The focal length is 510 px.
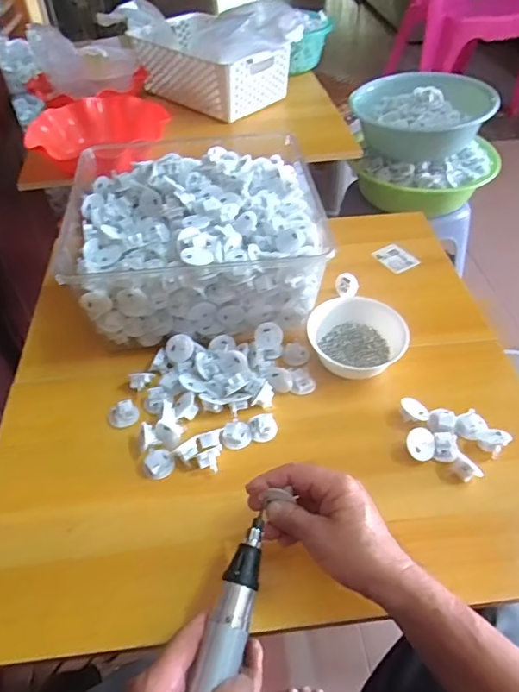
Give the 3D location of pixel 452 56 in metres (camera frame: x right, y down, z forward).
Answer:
(0.659, -0.989, 1.730)

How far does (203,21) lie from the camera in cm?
105.4

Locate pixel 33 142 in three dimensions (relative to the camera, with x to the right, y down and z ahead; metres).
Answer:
(-0.347, -0.311, 0.775)

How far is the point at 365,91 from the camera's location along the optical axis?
3.438 ft

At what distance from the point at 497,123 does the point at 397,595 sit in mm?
2061

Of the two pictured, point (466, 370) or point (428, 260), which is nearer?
point (466, 370)

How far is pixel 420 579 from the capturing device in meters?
0.37

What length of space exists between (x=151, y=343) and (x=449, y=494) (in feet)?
1.23

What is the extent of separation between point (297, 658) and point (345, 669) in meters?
0.09

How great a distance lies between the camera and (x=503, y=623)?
451mm

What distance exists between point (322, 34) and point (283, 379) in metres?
0.86

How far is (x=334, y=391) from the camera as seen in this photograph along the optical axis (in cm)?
58.9

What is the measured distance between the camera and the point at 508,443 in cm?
52.0

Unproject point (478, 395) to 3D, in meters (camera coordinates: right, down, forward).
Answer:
(0.251, 0.057, 0.580)

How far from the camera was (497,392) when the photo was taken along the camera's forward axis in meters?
0.57

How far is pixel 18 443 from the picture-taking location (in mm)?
537

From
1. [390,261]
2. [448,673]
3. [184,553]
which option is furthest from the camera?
[390,261]

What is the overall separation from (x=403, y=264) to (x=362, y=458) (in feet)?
1.12

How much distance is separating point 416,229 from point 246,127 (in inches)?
14.77

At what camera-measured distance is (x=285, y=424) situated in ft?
1.82

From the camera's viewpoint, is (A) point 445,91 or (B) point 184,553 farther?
(A) point 445,91

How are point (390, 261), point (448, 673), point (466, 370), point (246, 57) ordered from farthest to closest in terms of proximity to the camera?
point (246, 57) > point (390, 261) > point (466, 370) > point (448, 673)
